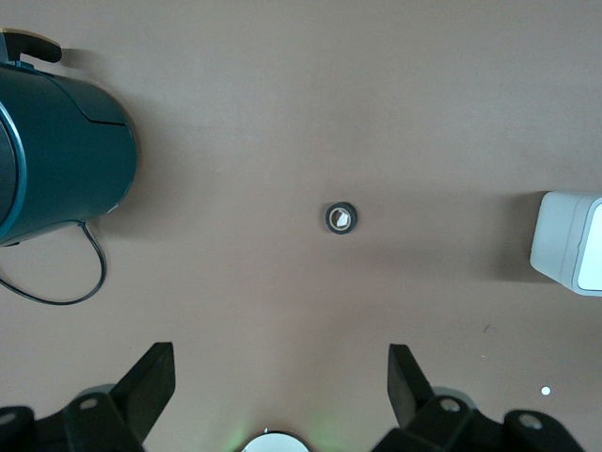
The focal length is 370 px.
For the tool to point directly at the teal cylinder near (68, 146), does it move up or down in the camera picture?
Shift up.
how far left or right do the fingers have to go to be in line with the teal cylinder near (68, 146)
Report lengths in centimeters.
Roughly 27.3 cm left.
